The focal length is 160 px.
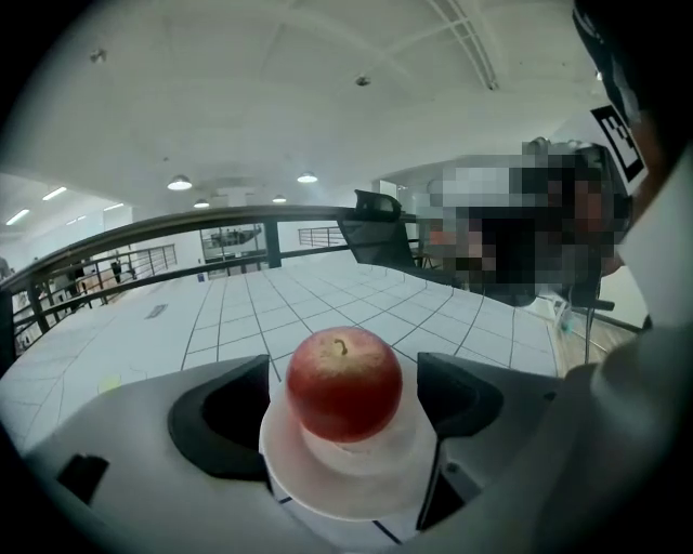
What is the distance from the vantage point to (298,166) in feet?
15.36

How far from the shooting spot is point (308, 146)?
374.6 cm

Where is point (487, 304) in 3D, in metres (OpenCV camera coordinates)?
(0.300, 0.062, 0.281)

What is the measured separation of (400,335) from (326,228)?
5.68 metres

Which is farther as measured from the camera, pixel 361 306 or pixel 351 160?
pixel 351 160

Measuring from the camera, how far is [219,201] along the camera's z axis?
14.611 feet

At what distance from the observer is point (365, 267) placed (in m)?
0.58

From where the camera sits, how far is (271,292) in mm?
387

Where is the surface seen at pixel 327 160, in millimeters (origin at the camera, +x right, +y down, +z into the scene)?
(-573, -3492, 4343)

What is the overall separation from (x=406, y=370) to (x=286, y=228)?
21.586 feet

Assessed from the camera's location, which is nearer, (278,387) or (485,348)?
(278,387)

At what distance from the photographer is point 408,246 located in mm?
1018

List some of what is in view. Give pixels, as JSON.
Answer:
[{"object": "plate", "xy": [347, 488]}, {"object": "apple", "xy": [343, 382]}]

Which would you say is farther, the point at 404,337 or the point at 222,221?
the point at 222,221

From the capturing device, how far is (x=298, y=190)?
5.59 m

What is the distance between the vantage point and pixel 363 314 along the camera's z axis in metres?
0.28

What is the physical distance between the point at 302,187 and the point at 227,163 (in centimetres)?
264.8

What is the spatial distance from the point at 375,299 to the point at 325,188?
551.2 cm
